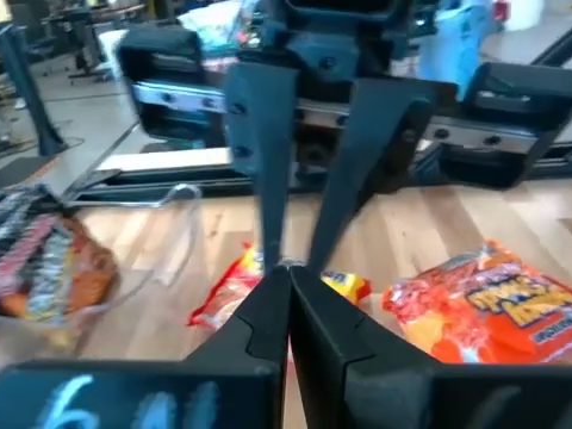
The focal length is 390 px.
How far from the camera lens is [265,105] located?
146mm

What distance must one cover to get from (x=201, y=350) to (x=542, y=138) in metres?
0.158

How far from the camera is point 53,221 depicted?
375 millimetres

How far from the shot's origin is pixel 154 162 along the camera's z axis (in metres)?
0.674

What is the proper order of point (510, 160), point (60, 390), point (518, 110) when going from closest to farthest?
1. point (60, 390)
2. point (518, 110)
3. point (510, 160)

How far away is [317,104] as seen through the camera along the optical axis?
0.164m

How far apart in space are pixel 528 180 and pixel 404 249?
229 millimetres

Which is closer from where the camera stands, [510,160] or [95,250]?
[510,160]

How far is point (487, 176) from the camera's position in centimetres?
18.7

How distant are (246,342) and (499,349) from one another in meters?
0.275

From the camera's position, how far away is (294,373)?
312 millimetres

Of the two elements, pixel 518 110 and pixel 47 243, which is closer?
pixel 518 110

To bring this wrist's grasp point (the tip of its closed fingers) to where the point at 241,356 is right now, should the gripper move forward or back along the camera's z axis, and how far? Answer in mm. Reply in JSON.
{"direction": "back", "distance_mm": 52}

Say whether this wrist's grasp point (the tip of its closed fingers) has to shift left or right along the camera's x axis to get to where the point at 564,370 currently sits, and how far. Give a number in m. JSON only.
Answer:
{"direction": "right", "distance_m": 0.024}

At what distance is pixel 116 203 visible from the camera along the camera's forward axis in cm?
58.6

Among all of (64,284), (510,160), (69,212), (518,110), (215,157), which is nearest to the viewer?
(518,110)

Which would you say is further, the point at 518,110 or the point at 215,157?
the point at 215,157

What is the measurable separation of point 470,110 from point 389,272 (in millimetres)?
269

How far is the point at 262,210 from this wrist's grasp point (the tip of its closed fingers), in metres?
0.034

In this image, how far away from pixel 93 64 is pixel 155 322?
19.421 feet

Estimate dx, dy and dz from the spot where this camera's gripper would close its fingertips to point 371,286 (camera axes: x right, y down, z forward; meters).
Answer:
(0.083, 0.052, 0.284)

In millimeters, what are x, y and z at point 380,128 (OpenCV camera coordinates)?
(34, -31, 143)

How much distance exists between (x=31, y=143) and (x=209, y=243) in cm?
395.4

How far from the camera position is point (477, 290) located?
322 millimetres

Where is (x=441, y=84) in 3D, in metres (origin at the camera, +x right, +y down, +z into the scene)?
(0.059, -0.050, 0.153)

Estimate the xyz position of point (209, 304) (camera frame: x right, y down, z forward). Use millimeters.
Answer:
(-72, 83, 351)

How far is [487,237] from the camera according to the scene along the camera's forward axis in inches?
17.45
